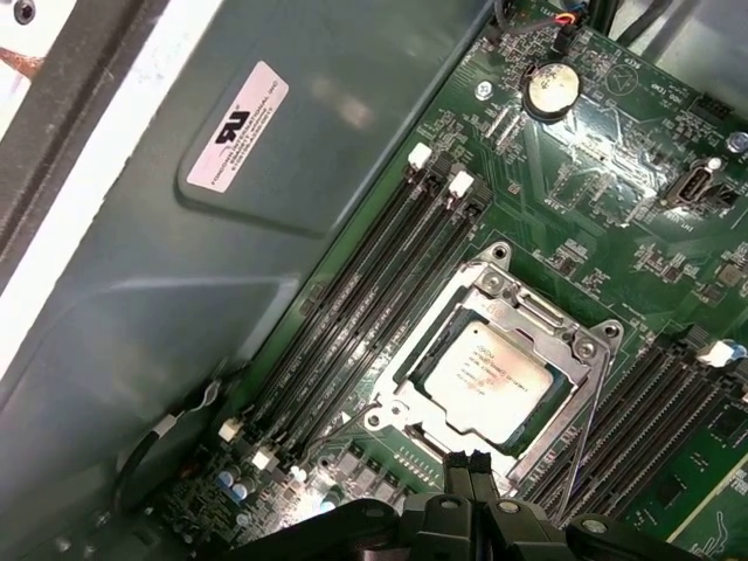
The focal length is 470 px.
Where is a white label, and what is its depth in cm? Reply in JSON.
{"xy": [263, 92], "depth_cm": 10.1}
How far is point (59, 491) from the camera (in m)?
0.143
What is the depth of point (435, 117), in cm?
20.1
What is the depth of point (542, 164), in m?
0.192
